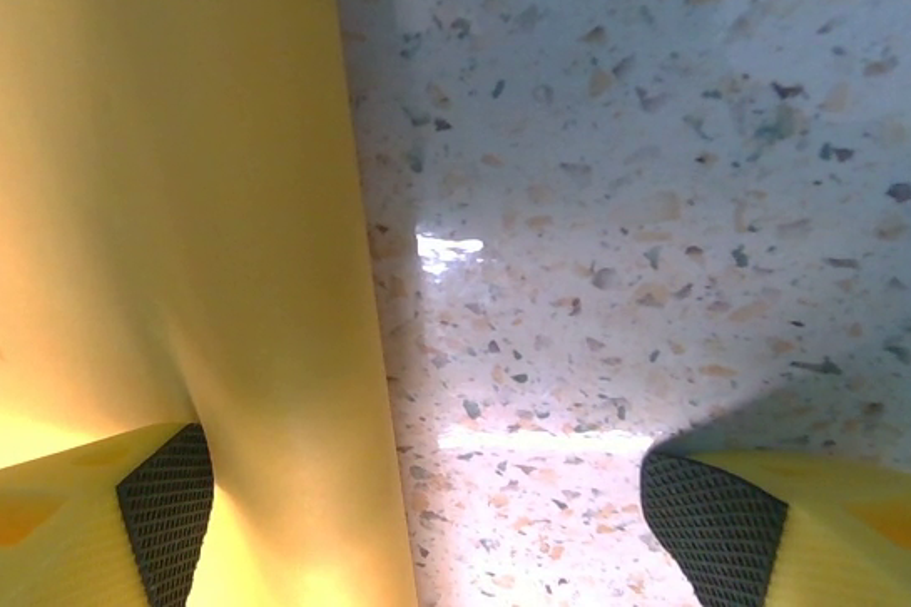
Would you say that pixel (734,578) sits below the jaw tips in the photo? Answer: Yes.
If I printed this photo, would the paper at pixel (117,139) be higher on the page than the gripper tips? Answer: Yes.
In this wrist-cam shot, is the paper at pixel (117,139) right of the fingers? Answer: No
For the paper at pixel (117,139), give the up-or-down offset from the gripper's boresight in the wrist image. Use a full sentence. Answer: The vertical component of the paper at pixel (117,139)'s offset from the gripper axis, in the wrist image, is 1.8 inches up.
